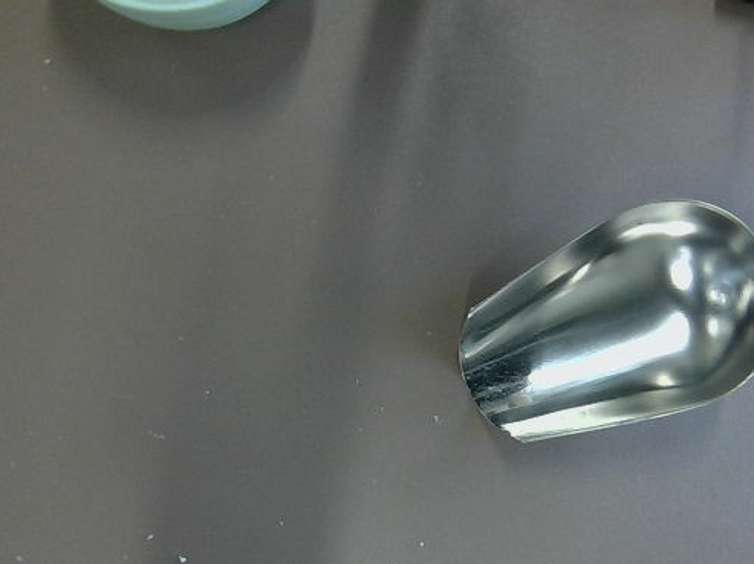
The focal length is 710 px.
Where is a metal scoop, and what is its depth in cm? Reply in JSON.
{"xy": [624, 323], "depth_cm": 33.6}
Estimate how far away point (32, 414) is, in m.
0.350
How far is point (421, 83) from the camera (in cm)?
36.4
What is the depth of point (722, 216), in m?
0.316
